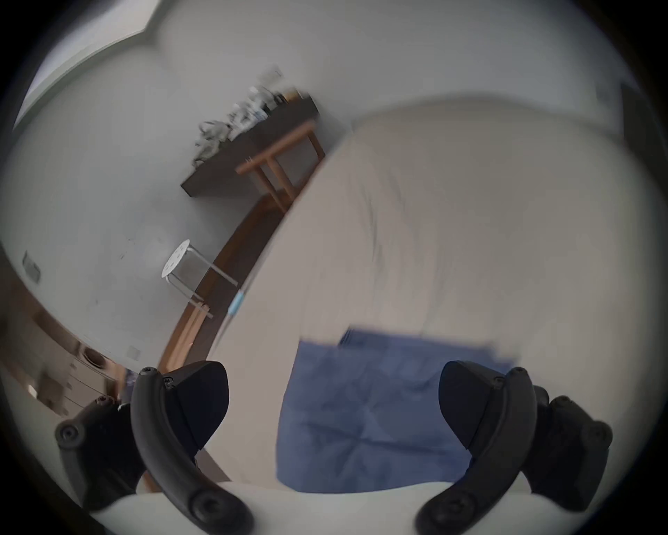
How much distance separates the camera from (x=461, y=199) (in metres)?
0.305

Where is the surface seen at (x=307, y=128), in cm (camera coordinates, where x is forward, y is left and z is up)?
(73.6, 11.9, 62.3)

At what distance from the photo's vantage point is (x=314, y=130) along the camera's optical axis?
114.6 cm

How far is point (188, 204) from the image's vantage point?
47.59 inches

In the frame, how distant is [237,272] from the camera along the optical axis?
1.400 meters

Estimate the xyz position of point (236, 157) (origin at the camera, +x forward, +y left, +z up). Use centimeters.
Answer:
(80.6, 48.4, 54.8)

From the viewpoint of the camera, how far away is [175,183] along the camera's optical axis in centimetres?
108.1

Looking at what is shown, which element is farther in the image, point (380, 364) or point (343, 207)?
point (343, 207)

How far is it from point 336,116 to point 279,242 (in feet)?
3.560

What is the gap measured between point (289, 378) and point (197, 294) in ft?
4.821

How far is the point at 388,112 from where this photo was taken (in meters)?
0.808

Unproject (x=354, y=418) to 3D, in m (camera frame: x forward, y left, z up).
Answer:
(0.178, -0.022, -0.167)

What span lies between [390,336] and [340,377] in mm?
78

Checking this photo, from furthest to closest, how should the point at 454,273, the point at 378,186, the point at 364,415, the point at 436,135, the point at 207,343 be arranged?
1. the point at 207,343
2. the point at 436,135
3. the point at 378,186
4. the point at 454,273
5. the point at 364,415

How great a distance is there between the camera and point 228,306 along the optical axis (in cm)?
120.3

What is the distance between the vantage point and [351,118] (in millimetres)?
1012

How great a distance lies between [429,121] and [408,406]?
0.875 m

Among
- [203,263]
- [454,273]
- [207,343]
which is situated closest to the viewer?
[454,273]

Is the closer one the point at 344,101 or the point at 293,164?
the point at 344,101

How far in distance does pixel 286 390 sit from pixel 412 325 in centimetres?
19.0

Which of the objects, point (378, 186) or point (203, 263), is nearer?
point (378, 186)

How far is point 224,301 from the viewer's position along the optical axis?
124.8 cm

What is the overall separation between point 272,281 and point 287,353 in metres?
0.157
